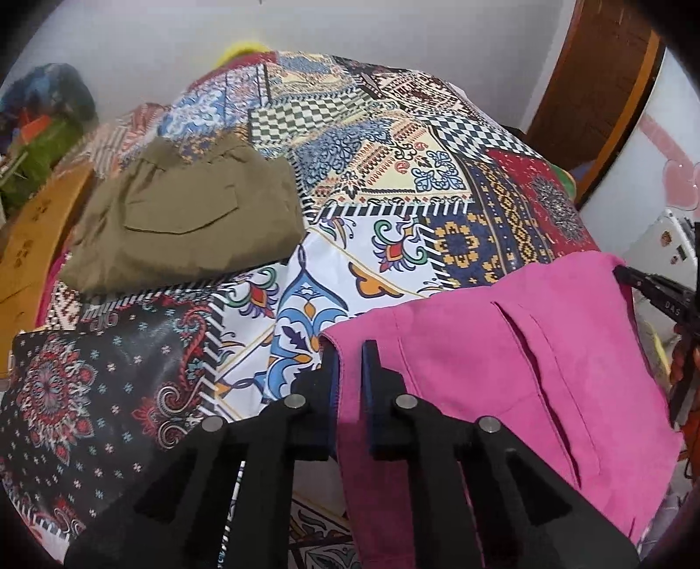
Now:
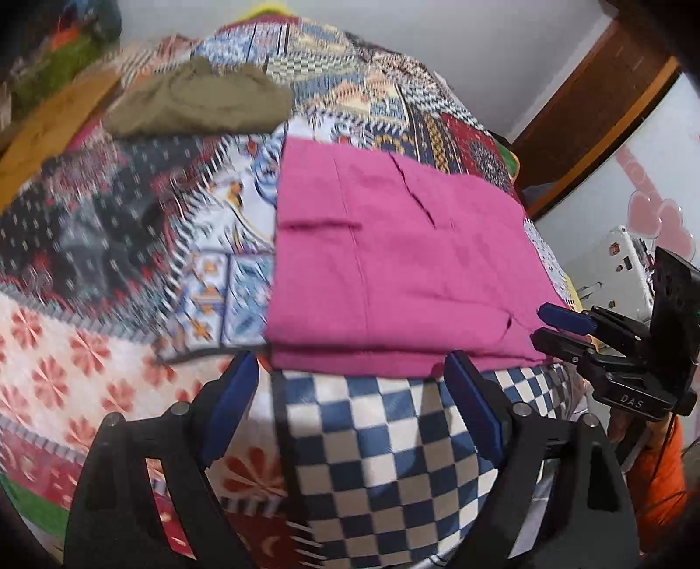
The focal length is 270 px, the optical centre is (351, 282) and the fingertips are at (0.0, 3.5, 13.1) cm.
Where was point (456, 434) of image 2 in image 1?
out of view
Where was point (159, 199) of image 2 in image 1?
[157, 438]
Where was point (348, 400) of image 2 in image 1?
out of view
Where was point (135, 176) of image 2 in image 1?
[111, 406]
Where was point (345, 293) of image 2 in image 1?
out of view
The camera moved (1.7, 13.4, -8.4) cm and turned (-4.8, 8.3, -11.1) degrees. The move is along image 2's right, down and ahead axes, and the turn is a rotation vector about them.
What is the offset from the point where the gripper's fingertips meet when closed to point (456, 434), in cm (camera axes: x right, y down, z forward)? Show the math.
Match in image 1: out of view, so can't triangulate
Estimated depth ~ 11.3 cm
Right of the camera ~ 5.3 cm
Down from the camera ~ 7.7 cm
Offset = (right, down, depth) - fingertips = (5.3, 7.7, 11.3) - (0.0, 3.5, 13.1) = (5.3, 4.2, -1.8) cm
Between the fingers? no
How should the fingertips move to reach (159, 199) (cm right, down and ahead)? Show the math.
Match in image 1: (157, 438)
Lens distortion: too large to triangulate
Estimated depth ~ 18.3 cm
Right of the camera ~ -16.8 cm
Down from the camera ~ -7.2 cm
Offset = (right, down, depth) - fingertips = (-16.8, -7.2, 18.3) - (0.0, 3.5, 13.1) = (-16.8, -10.7, 5.2) cm
Between the fingers? no
